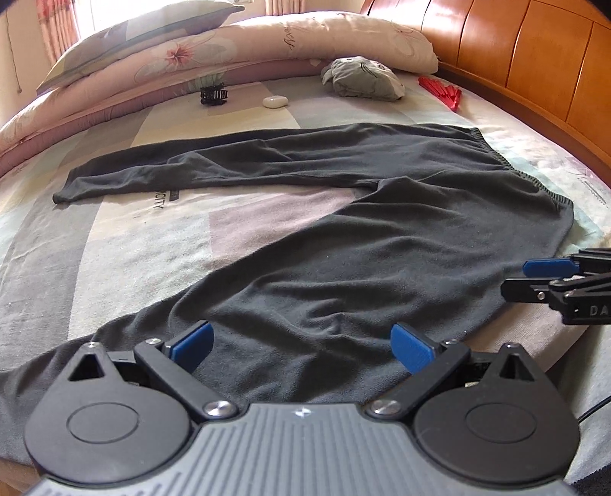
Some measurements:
Prompt: The black hair clip seen at (214, 94) is how far from the camera? In millimeters, please.
Response: Its depth is about 608 mm.

Prompt: The folded floral quilt seen at (229, 49) is how far from the camera? In millimeters, please.
Response: Its depth is about 634 mm.

Prompt: The bed seen at (114, 236) is how far from the camera? In millimeters, please.
Response: Its depth is about 301 mm.

